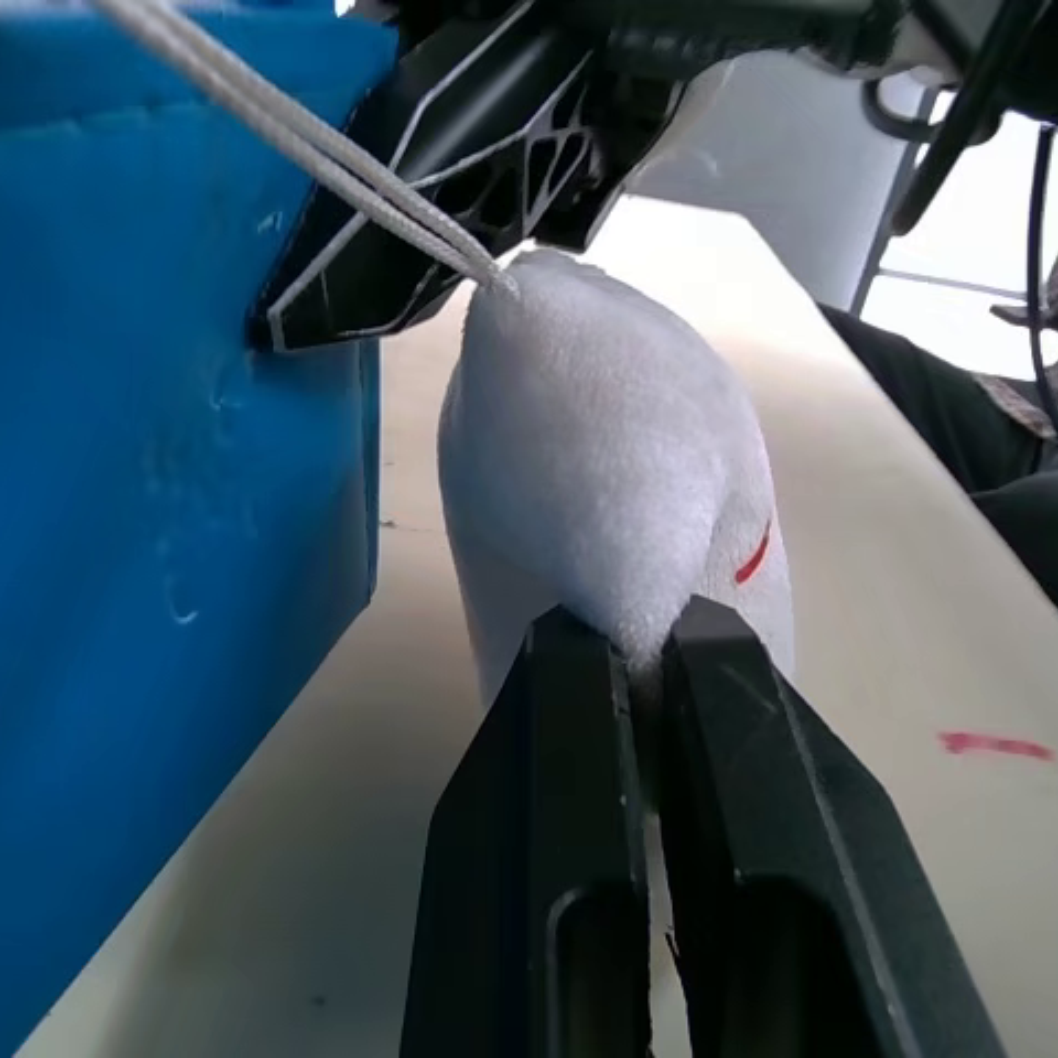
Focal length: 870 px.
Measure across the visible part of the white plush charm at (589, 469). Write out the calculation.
Physical size ≈ 3.8 cm
Edges: (441, 485), (765, 452)
Size in the image = sqrt((765 - 441)^2 + (485 - 452)^2) = 326 px
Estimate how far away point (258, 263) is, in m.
0.08
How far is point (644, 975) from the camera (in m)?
0.06
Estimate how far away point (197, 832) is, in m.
0.12
